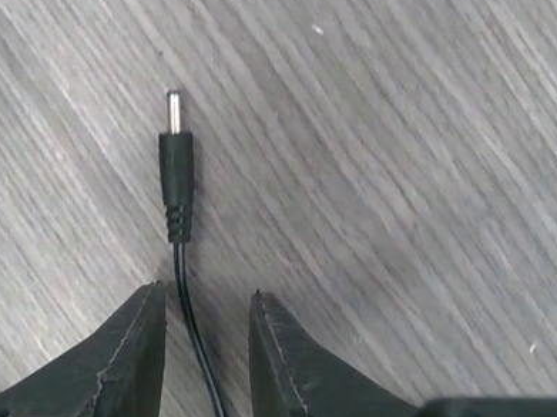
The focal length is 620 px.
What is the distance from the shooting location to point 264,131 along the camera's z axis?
150 millimetres

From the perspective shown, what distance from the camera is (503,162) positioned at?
152 millimetres

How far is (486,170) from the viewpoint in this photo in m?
0.152

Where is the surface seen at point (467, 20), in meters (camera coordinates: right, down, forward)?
(0.043, -0.043, 0.149)

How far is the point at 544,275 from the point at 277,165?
2.74 inches

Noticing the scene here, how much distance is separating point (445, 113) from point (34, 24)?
0.101 metres

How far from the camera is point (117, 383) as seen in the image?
84mm

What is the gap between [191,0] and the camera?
147mm

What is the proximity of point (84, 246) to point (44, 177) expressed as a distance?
0.020 m

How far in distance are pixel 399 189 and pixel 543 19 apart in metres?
0.050

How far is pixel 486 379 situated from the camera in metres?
0.156

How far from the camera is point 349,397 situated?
0.265 feet

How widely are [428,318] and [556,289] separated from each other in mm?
31

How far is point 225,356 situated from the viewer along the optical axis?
0.154 meters

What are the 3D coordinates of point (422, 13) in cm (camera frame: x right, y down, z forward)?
(3.3, -4.5, 14.8)

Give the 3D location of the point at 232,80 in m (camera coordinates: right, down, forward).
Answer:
(-0.011, -0.031, 0.148)

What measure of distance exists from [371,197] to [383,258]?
15mm

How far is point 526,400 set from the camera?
1.43 inches
